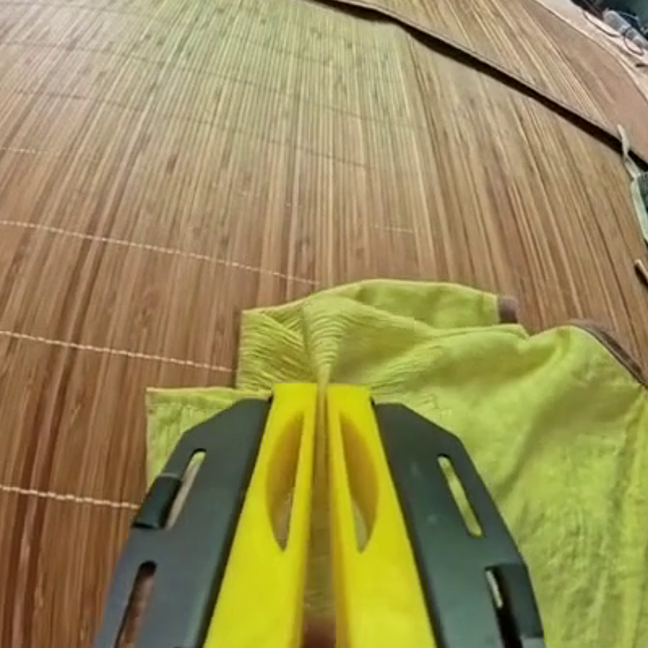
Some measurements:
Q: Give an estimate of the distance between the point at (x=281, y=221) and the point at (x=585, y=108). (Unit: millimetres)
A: 670 millimetres
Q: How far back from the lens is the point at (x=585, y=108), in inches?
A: 26.5 inches
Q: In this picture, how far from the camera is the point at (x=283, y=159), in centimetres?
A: 33.7 centimetres
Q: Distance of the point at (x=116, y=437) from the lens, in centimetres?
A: 20.2 centimetres
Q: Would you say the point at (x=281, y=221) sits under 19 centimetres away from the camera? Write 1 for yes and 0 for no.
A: 0
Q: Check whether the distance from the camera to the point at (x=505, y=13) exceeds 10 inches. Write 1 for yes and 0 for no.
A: 1
